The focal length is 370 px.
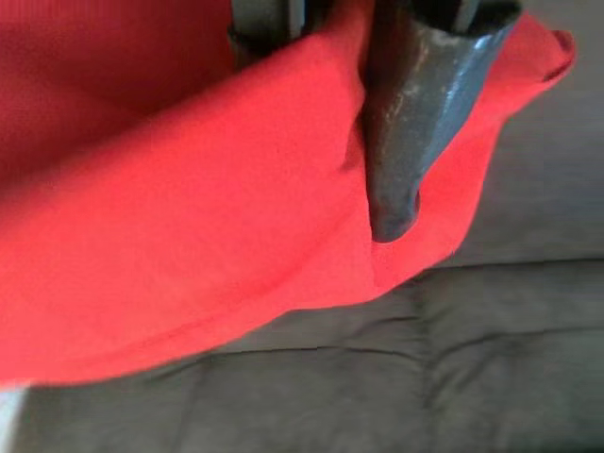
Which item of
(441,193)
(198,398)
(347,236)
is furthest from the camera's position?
(198,398)

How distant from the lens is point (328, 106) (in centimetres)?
5.5

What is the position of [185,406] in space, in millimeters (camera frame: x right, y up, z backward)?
(-193, -286, -598)

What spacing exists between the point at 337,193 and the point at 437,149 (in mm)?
18

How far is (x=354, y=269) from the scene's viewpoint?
0.088 m

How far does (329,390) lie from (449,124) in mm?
633

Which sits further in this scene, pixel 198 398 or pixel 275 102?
pixel 198 398

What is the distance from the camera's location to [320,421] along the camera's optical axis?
0.605 m

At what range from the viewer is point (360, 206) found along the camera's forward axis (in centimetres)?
7.0

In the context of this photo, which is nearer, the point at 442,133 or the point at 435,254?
the point at 442,133

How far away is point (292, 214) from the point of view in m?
0.061

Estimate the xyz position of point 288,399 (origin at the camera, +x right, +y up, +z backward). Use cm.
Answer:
(-2.7, -28.0, -61.1)

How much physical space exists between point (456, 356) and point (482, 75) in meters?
0.690

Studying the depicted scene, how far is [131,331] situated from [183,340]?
0.038 ft

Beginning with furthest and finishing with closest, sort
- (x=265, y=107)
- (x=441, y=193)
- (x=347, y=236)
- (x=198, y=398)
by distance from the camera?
(x=198, y=398), (x=441, y=193), (x=347, y=236), (x=265, y=107)

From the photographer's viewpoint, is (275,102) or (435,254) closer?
(275,102)

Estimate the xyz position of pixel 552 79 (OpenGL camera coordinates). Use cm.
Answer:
(6.6, 4.0, -9.8)

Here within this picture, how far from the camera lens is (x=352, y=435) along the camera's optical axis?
60.4 centimetres

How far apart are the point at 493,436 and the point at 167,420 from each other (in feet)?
1.747

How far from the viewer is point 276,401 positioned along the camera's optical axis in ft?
1.997

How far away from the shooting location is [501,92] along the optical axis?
0.263 ft

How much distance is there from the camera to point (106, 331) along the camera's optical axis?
6.6cm
